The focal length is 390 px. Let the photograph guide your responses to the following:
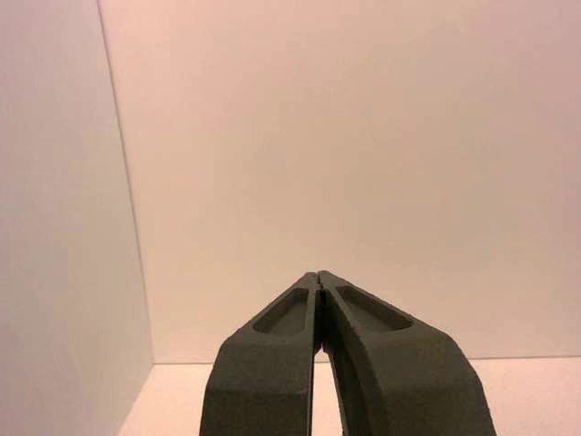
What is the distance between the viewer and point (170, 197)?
578 millimetres

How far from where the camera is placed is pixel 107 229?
51.8 centimetres

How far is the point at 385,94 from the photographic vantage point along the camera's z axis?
51.1cm

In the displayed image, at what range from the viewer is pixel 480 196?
54.9 centimetres

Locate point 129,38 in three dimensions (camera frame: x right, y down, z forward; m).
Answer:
(-0.211, -0.235, 0.514)

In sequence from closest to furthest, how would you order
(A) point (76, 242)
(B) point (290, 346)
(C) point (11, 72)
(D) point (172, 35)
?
(B) point (290, 346) → (C) point (11, 72) → (A) point (76, 242) → (D) point (172, 35)

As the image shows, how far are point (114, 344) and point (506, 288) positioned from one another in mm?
576

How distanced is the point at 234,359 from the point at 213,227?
52.3 cm

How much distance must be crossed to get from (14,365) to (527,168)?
2.095 ft

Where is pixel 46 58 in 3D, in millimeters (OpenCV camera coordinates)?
(-253, -166, 408)

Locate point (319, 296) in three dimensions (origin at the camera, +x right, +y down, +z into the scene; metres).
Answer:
(0.009, 0.024, 0.118)

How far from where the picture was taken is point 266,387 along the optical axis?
0.233 feet

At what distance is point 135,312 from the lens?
0.591m

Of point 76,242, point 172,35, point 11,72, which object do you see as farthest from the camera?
point 172,35

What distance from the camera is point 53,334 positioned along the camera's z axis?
412 millimetres

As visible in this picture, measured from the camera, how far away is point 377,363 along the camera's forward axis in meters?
0.075

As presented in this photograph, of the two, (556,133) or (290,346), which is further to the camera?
(556,133)

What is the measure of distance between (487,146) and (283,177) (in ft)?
0.913

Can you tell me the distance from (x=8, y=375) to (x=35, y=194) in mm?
170

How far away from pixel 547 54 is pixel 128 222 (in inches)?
23.90

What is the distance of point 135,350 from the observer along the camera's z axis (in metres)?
0.590
